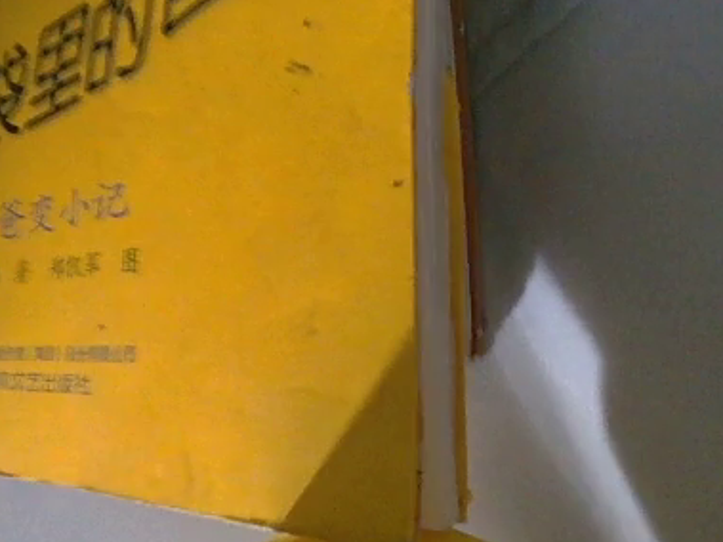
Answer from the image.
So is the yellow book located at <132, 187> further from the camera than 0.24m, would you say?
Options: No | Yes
No
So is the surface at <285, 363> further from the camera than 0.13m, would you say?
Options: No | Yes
No
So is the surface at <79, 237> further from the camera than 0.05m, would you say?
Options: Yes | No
Yes
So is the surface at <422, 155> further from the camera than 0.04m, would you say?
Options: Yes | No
Yes
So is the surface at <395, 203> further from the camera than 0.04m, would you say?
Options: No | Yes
Yes
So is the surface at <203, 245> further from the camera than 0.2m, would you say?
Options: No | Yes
No
